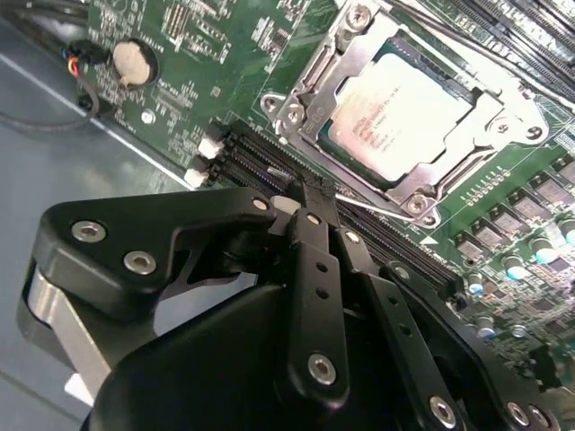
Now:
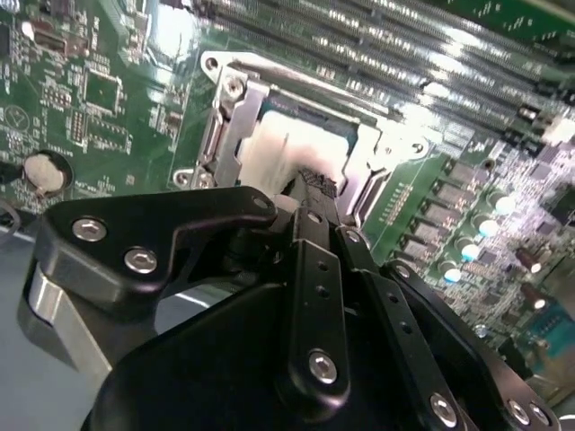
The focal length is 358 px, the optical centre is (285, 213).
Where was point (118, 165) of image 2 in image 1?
[207, 73]
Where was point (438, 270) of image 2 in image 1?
[501, 263]
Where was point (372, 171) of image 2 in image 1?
[475, 147]
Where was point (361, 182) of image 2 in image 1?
[459, 156]
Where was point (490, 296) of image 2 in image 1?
[543, 302]
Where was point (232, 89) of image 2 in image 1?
[356, 18]
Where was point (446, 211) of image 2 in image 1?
[537, 208]
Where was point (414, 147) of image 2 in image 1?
[531, 132]
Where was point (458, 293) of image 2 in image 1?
[512, 290]
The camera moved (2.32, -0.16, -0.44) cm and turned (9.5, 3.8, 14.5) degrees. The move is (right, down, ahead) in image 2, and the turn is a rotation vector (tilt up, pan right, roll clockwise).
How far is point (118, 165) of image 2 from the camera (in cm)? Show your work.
Match in image 1: (207, 73)
Lens distortion: small
With the camera's turn undone = (207, 73) rotated by (-9.5, -3.8, -14.5) degrees = (161, 161)
Disparity in x = 161 - 118 = 43 px
Pixels from centre = 161 - 285 = -124 px
Depth = (focal length * move right - pixels from centre * move ahead) / disparity = (358 * 2.32 - (-124) * (-0.44)) / 43 = (830.56 - 54.56) / 43 = 776 / 43 = 18.0 cm
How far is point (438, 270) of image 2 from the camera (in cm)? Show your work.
Match in image 1: (501, 263)
Lens distortion: small
With the camera's turn undone = (501, 263) rotated by (-9.5, -3.8, -14.5) degrees = (488, 269)
Disparity in x = 488 - 438 = 50 px
Pixels from centre = 488 - 285 = 203 px
Depth = (focal length * move right - pixels from centre * move ahead) / disparity = (358 * 2.32 - 203 * (-0.44)) / 50 = (830.56 - (-89.32)) / 50 = 919.88 / 50 = 18.4 cm
